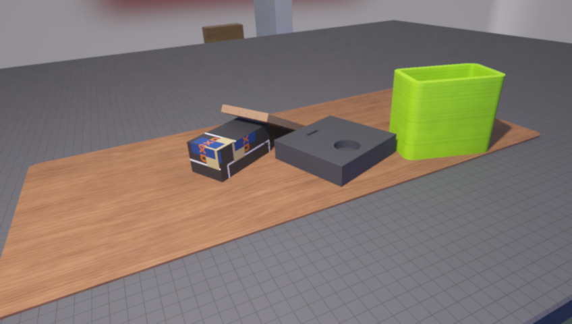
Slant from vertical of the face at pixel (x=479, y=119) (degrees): 0
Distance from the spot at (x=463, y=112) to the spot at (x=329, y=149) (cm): 15
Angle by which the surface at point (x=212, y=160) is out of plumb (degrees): 0
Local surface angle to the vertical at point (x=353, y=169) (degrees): 0
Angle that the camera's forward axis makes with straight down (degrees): 62
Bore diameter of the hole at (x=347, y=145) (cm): 3
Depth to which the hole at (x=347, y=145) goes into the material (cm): 1
